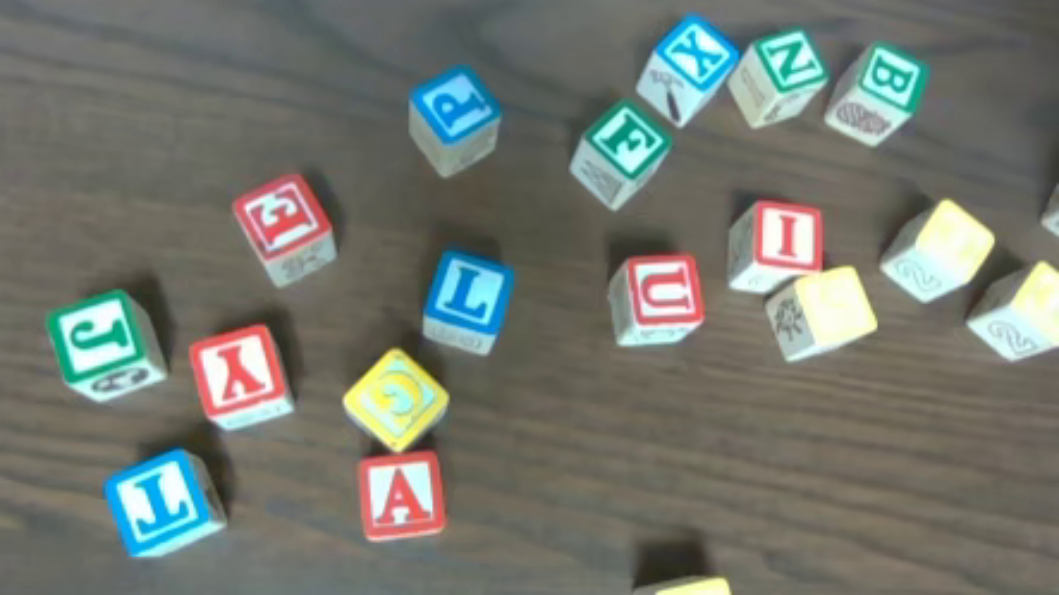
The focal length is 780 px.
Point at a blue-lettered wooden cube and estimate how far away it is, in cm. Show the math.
Pixel: (472, 287)
Edges: (455, 344), (480, 260)
Span in the image = √((480 − 455)² + (344 − 260)²) = 88 px
True span ≈ 3.6 cm
Distance from the camera = focal length × true span / span in the image = 780 × 3.6 / 88 = 31.9 cm
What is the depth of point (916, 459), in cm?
35.0
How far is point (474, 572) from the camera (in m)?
0.316
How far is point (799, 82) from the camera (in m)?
0.353
